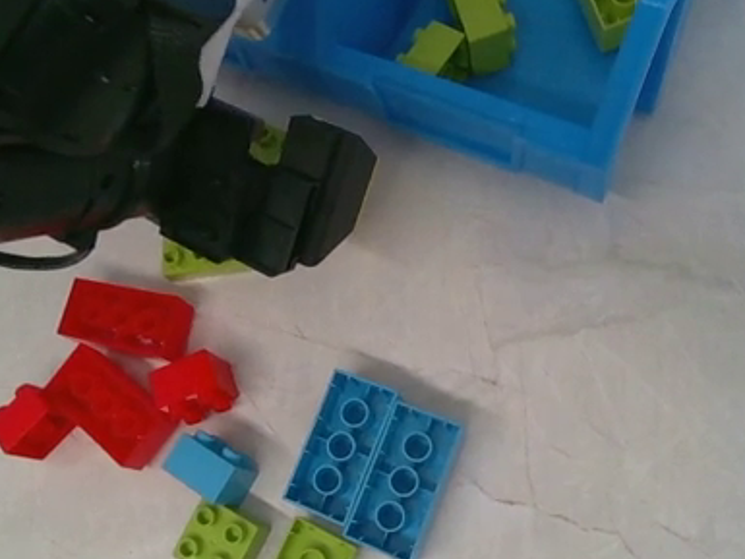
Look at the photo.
Prompt: Is the small light blue brick at 202,461's width bigger than 0.44 in? Reply YES or NO.
Response: YES

Prompt: Before I go further, how long is the small light blue brick at 202,461, in inches? Digits only.
Response: 1.5

Prompt: Based on this photo, what's the distance between the long green brick at 476,0 and the small light blue brick at 202,461, in inches? Digits only.
Response: 10.0

Prompt: How far away from the viewer does the long green brick at 476,0 sit, in inches? Digits only.
Response: 14.4

